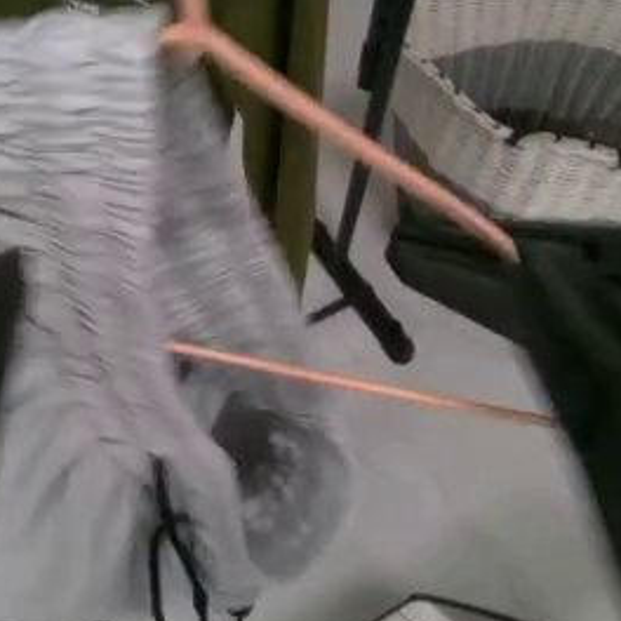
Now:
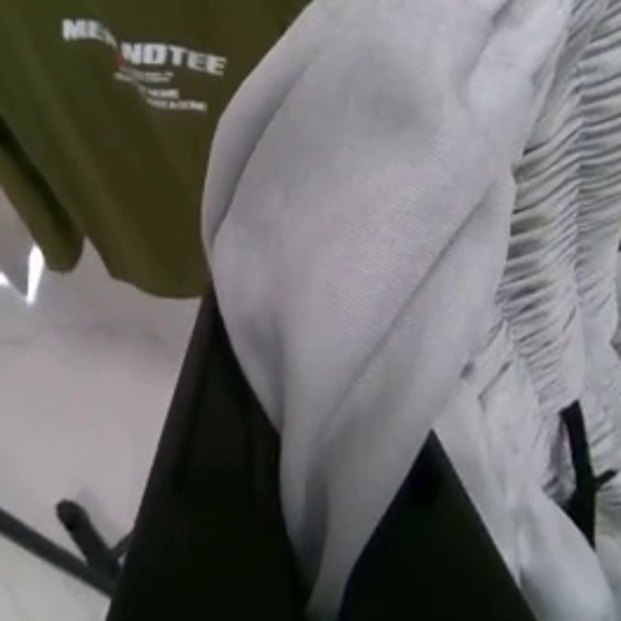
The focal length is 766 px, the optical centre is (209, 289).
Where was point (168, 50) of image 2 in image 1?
out of view
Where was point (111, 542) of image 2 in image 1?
out of view
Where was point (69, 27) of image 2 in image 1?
out of view
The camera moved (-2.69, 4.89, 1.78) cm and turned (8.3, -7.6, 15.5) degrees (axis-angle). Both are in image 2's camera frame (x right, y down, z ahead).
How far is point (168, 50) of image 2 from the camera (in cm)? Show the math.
In image 1: out of view, so can't triangulate
Depth ≈ 58.7 cm
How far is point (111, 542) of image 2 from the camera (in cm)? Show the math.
In image 1: out of view, so can't triangulate
Depth ≈ 120.7 cm
